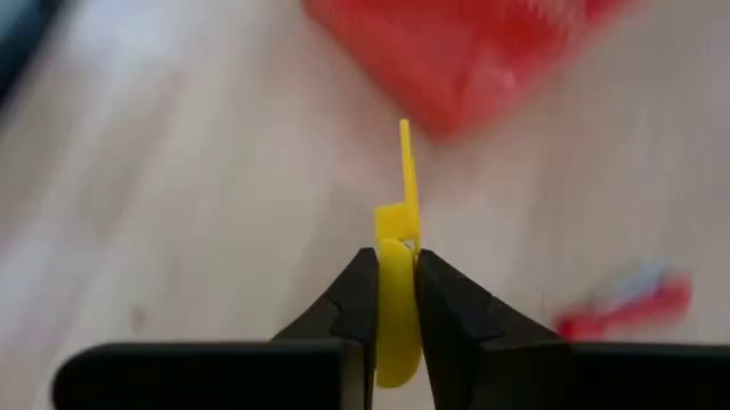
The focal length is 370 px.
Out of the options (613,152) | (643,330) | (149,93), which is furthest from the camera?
(149,93)

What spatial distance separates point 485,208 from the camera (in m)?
0.167

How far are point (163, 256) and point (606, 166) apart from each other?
208 mm

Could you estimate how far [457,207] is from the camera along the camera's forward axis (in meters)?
0.168

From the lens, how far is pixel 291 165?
0.178 meters

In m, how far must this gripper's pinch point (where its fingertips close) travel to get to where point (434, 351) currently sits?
0.030

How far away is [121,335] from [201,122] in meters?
0.105

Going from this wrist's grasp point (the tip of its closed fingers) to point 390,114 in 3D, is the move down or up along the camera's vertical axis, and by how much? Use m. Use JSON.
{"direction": "up", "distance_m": 0.063}

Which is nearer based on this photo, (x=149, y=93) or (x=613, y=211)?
(x=613, y=211)

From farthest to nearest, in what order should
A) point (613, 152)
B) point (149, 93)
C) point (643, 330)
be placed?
point (149, 93)
point (613, 152)
point (643, 330)

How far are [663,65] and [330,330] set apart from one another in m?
0.215

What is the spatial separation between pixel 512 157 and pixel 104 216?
0.643ft

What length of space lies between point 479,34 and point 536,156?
7.1 cm

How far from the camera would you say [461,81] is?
0.184 m

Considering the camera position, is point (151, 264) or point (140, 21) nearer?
point (151, 264)

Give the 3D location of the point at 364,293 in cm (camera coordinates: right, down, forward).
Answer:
(0.0, 1.8, 7.7)

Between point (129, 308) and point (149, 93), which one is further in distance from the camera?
point (149, 93)

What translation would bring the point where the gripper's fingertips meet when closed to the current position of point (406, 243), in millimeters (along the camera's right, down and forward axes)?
(1, -8, -5)

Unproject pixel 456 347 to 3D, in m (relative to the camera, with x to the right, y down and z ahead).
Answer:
(0.018, 0.027, 0.070)

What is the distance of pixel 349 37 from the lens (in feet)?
0.638

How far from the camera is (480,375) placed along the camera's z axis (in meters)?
0.060

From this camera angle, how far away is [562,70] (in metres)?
0.184

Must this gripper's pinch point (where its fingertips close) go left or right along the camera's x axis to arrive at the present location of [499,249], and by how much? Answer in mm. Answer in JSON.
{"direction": "right", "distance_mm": 49}

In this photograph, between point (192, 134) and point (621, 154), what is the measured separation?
0.207 metres

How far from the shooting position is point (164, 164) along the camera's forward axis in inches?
7.16

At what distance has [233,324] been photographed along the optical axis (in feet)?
0.524

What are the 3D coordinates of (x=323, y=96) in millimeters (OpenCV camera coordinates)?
(-20, -55, 187)
